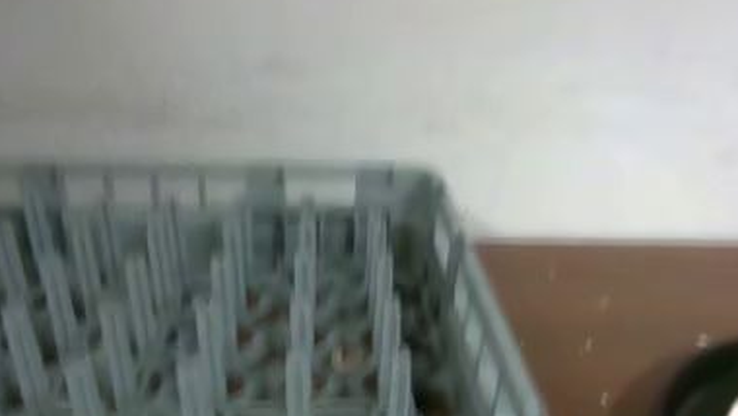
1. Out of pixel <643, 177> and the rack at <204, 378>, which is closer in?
The rack at <204, 378>.
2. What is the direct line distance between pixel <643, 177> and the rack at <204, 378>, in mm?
489 mm.
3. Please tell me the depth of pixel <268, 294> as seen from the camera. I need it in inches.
20.6 in.
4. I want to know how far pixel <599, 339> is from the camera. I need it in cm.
49.9 cm.
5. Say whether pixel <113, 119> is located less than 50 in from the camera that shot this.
Yes.
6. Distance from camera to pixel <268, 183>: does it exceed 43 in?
No.
